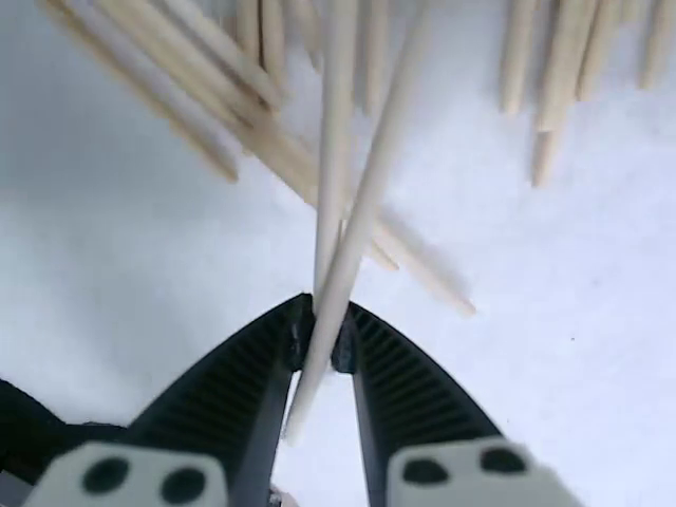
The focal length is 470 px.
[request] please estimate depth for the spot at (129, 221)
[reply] ~0.157m
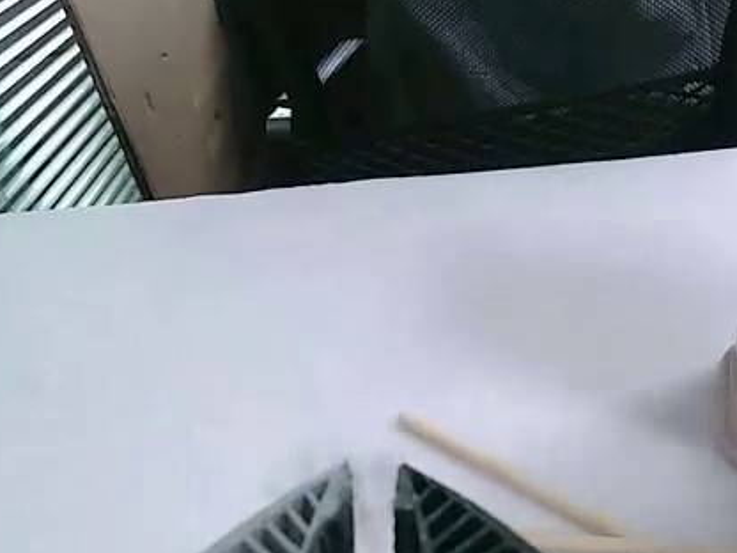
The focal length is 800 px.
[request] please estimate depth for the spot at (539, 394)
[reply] ~0.305m
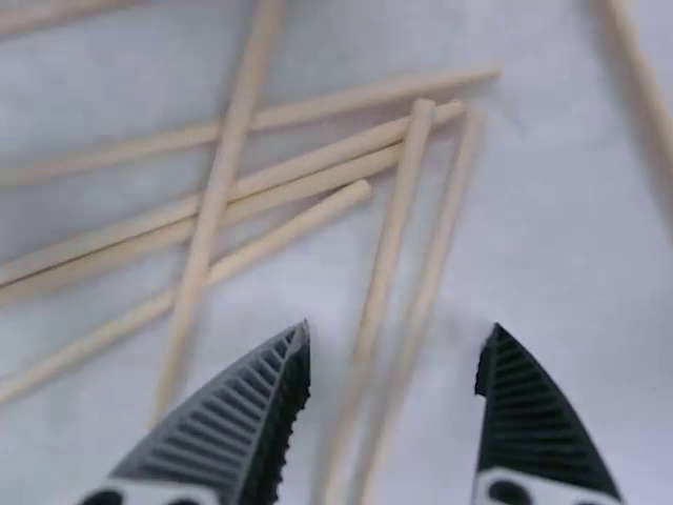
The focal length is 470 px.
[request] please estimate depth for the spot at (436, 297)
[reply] ~0.141m
